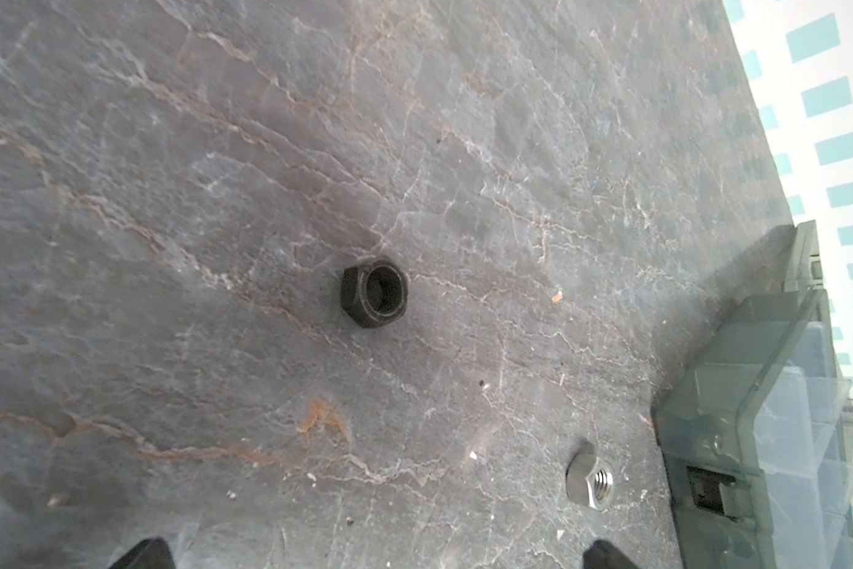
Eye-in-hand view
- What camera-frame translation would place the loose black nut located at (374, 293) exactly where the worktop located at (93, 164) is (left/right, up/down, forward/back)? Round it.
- Left: 7 centimeters / up: 3 centimeters / back: 4 centimeters
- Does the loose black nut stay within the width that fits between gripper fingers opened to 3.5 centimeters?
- Yes
